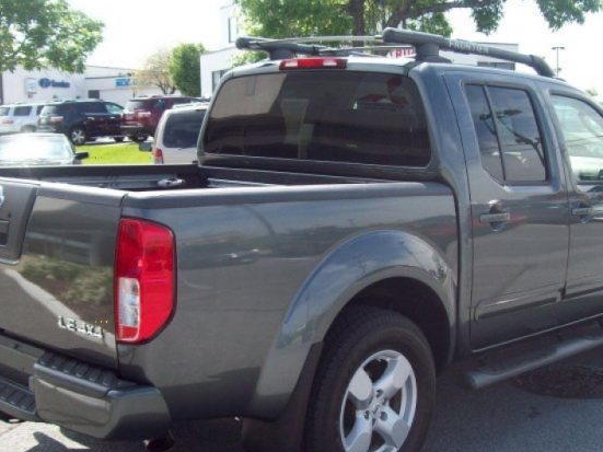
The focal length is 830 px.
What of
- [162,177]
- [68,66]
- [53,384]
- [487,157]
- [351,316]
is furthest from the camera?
[68,66]

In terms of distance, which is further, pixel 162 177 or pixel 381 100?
pixel 162 177

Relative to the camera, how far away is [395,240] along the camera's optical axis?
12.2 feet

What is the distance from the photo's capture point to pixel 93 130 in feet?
121

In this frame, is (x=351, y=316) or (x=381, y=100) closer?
(x=351, y=316)

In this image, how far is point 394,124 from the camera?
4352 millimetres

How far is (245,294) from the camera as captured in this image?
315cm

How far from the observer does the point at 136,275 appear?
115 inches

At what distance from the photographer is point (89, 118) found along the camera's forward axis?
3666 cm

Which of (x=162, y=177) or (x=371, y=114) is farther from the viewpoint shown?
(x=162, y=177)

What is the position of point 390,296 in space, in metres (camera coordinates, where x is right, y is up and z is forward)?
(0.42, -0.33, 3.96)

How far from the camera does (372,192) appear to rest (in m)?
3.67

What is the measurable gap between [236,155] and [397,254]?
68.9 inches

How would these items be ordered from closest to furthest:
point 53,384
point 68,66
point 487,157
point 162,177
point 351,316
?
point 53,384
point 351,316
point 487,157
point 162,177
point 68,66

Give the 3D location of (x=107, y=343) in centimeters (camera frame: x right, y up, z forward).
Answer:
(-71, -43, 303)

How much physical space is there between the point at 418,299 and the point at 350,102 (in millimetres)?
1187

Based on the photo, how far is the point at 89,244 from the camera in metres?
3.05

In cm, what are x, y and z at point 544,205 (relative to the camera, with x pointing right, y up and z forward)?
(133, 11, 456)

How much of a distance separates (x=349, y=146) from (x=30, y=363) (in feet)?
6.72

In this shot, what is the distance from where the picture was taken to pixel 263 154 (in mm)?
4987

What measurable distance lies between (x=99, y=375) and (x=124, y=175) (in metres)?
2.50

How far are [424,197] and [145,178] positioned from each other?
7.01 feet

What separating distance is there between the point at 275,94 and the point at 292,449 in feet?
7.47
